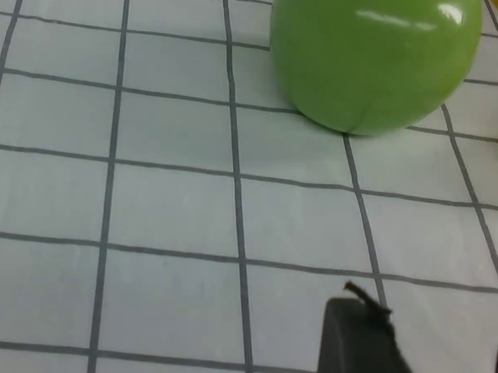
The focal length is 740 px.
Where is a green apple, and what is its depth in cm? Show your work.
Position in the image: (376, 5)
Edge pixels: (274, 0), (470, 65)
Size in the image = √((470 - 274)² + (65 - 0)²) = 206 px
Physical size ≈ 7.7 cm
Distance from the camera = focal length · physical size / size in the image = 740 · 7.7 / 206 = 27.7 cm
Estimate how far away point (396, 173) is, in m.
0.301
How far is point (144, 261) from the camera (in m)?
0.252
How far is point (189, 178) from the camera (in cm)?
28.0
